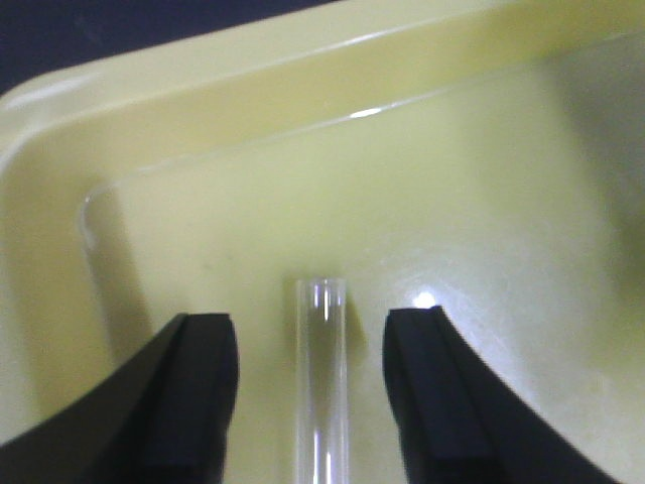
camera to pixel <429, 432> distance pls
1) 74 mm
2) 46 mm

1

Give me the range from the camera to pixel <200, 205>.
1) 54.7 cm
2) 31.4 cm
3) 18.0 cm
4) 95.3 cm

3

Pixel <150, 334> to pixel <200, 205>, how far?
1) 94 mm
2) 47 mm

2

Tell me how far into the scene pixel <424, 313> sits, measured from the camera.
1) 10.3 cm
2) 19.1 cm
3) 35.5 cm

1

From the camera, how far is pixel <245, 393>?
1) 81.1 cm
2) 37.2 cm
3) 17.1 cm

3

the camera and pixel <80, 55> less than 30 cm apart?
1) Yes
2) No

1

